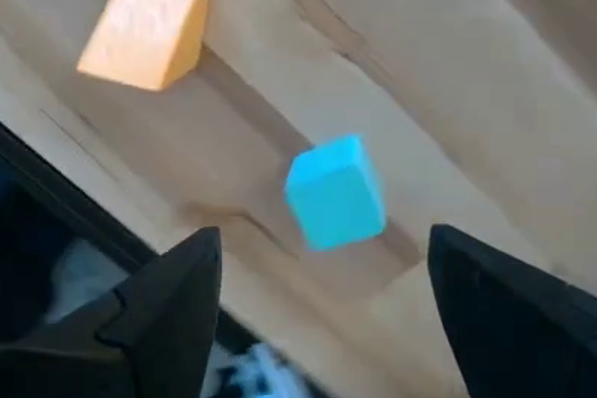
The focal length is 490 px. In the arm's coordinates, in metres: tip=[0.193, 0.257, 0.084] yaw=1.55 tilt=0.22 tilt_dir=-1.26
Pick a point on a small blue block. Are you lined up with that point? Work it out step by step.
Small blue block: pixel (332, 187)
Where the gripper would land: (362, 115)
Offset right in the picture ≈ -0.007 m
Offset up in the picture ≈ -0.015 m
Picture right, in the arm's axes = (cos(yaw), sin(yaw)) = (cos(1.55), sin(1.55)) = (0.021, 1.000)
Picture up, in the arm's axes = (-sin(yaw), cos(yaw)) = (-1.000, 0.021)
Move = offset right × picture right + offset up × picture up = -0.007 × (0.021, 1.000) + (-0.015) × (-1.000, 0.021) = (0.015, -0.007) m
New position = tip + move = (0.193, 0.257) + (0.015, -0.007) = (0.208, 0.250) m
Distance to move = √(0.015² + (-0.007)²) = 0.017 m
Lined up (within 0.02 m)? 0.017 < 0.02, so yes
